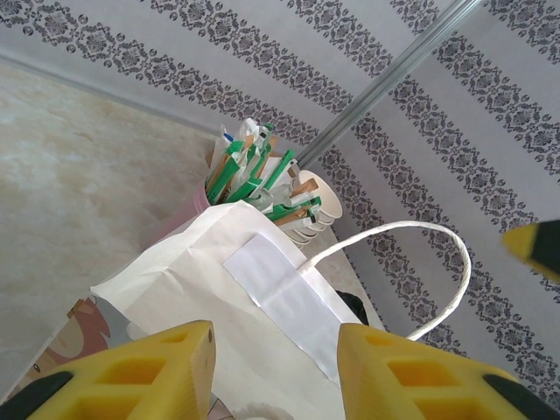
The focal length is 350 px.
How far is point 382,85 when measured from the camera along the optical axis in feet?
2.961

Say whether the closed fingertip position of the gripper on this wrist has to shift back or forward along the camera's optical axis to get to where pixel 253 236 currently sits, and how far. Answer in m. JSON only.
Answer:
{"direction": "forward", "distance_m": 0.130}

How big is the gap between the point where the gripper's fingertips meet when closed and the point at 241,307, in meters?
0.152

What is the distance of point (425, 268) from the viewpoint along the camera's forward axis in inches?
31.44

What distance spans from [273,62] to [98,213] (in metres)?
0.495

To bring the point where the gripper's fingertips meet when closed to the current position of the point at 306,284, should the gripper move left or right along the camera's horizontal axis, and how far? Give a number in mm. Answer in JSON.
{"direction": "right", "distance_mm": 20}

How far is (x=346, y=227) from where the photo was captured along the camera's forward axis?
3.128 ft

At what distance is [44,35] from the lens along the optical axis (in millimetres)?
535

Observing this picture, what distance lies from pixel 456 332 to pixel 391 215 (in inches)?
11.79

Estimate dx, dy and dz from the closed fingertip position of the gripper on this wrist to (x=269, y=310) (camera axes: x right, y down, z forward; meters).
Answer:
(-0.004, 0.032, 0.143)

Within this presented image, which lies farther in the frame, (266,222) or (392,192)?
(392,192)

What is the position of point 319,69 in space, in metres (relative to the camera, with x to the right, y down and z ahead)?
(0.108, -0.340, 0.813)

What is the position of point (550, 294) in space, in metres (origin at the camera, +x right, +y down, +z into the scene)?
(0.519, 0.153, 0.638)

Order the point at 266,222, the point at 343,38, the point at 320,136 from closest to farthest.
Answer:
the point at 266,222 < the point at 343,38 < the point at 320,136

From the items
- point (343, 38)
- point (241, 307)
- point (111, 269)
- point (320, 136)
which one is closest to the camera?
point (241, 307)

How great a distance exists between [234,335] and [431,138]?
0.750 metres

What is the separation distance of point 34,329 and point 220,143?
10.23 inches

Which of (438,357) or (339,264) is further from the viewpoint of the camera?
(339,264)

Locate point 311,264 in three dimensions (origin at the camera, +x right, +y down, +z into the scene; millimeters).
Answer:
(24, 33, 221)

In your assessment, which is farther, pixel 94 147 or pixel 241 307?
pixel 94 147

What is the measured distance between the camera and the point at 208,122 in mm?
814

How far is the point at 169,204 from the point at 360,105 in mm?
625

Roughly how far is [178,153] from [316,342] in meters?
0.517

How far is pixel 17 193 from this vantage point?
0.404m

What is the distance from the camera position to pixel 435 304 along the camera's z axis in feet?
2.539

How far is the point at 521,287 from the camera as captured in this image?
668mm

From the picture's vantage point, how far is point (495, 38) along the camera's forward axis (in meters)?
0.748
